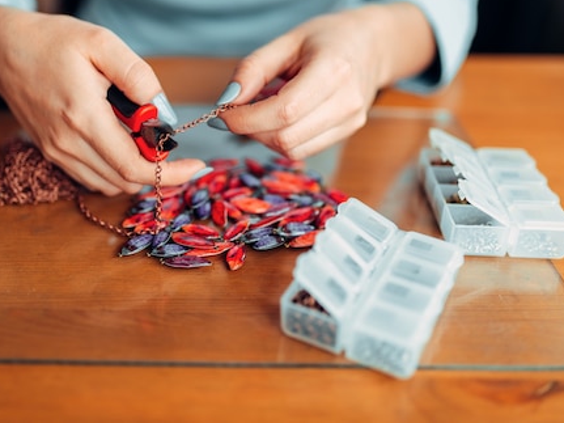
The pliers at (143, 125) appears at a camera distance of 63.1 cm.
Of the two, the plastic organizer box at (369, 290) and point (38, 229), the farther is point (38, 229).
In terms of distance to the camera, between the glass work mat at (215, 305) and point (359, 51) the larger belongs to point (359, 51).
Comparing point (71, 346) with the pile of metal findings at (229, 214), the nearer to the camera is point (71, 346).
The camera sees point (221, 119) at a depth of 66.6 cm.
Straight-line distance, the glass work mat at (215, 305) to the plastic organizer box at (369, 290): 8.8 cm.
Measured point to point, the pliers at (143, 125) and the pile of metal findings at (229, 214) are 8.2 cm apart.
